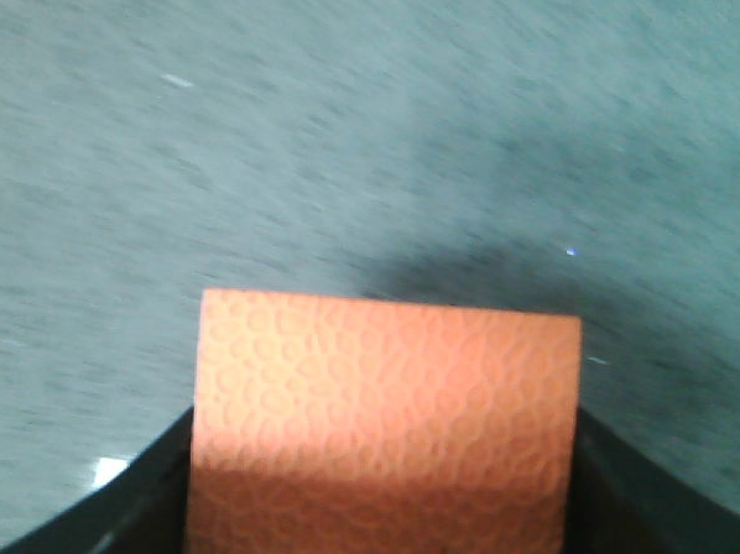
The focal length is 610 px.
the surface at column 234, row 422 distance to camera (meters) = 0.088
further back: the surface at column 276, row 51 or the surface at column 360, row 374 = surface at column 276, row 51
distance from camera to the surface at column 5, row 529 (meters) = 0.212
